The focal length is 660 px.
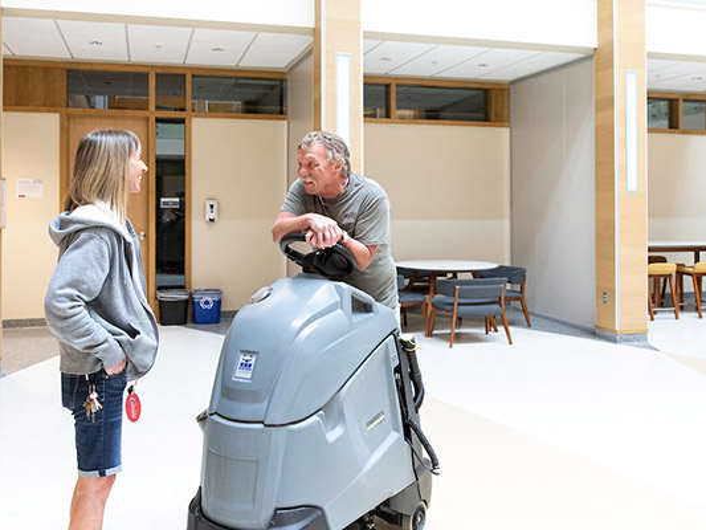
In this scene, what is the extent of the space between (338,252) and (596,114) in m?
5.49

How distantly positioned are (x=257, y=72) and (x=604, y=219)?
4.22 m

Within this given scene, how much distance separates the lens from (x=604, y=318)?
6.64m

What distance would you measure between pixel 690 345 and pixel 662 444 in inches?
127

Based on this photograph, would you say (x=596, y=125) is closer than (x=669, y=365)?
No

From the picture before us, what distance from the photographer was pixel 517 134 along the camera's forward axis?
28.2 ft

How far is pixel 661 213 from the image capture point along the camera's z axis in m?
9.44

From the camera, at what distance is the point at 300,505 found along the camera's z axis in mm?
1573

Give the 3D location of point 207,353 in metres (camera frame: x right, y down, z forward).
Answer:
(-1.31, 0.79, 5.91)

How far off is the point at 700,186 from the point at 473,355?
5705 mm

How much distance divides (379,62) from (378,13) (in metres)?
1.46

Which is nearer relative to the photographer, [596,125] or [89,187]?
[89,187]

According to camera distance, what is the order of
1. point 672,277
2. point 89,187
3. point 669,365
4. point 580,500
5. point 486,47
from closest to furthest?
point 89,187 < point 580,500 < point 669,365 < point 486,47 < point 672,277

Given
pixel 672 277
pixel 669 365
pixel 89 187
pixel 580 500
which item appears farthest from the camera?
pixel 672 277

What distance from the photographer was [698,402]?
14.4ft

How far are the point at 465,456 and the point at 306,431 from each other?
1.95 meters

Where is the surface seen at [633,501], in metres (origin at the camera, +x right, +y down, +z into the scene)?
(1.17, 0.98, 2.81)

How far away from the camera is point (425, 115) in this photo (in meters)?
8.57

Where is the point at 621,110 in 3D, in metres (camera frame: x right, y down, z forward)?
(2.55, -1.47, 6.42)

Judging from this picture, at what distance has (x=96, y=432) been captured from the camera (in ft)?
6.05

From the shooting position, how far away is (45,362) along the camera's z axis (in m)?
5.48

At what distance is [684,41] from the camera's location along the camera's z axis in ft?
22.9

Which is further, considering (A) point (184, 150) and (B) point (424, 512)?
(A) point (184, 150)
